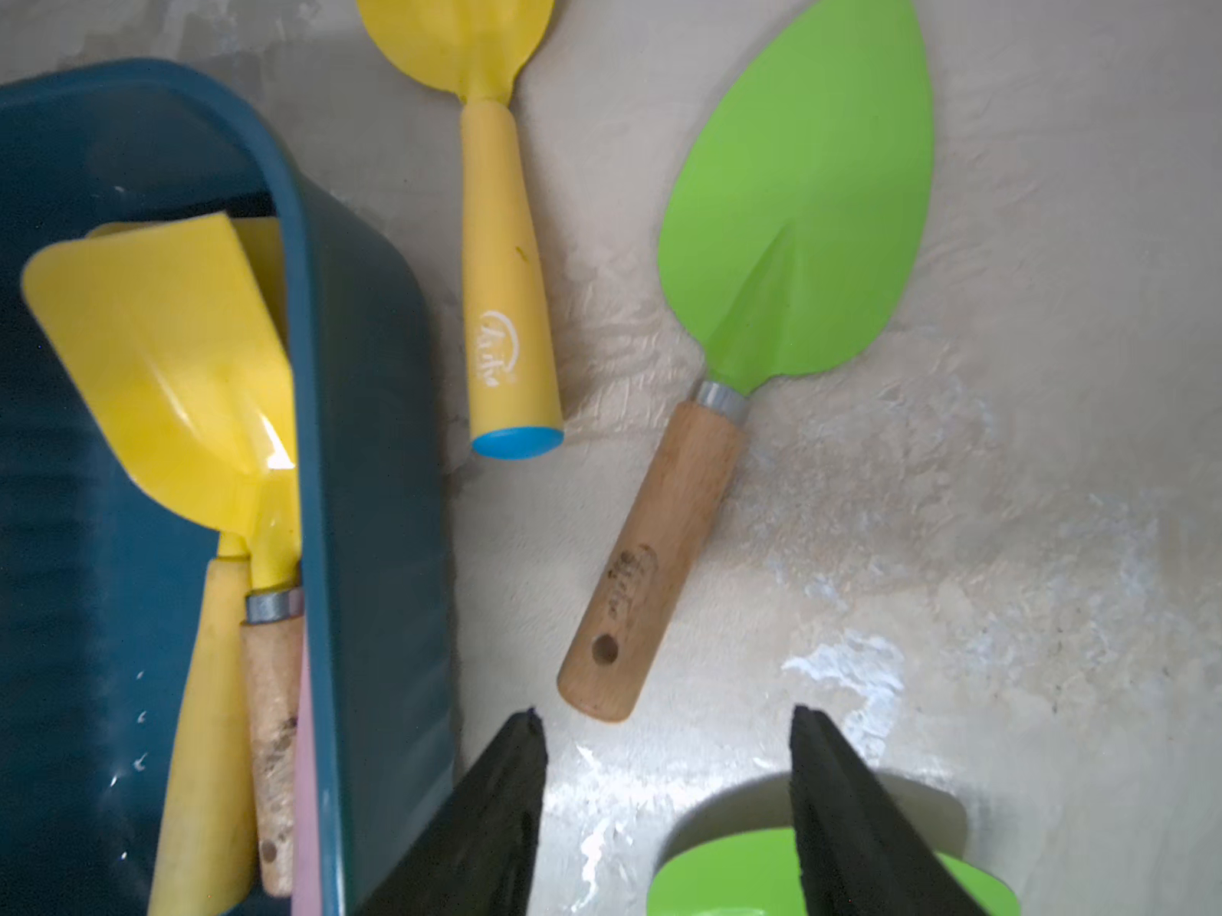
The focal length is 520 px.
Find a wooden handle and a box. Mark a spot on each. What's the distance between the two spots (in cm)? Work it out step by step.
Wooden handle: pixel (655, 554), depth ≈ 13.7 cm
Box: pixel (382, 395), depth ≈ 14.0 cm
Difference in the image plane ≈ 8.4 cm
Depth difference = 14.0 - 13.7 = 0.3 cm
Distance = √(difference in the image plane² + depth difference²) = √(8.4² + 0.3²) = 8.4 cm
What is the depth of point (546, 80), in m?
0.17
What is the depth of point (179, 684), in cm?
19.1
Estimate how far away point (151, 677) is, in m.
0.19
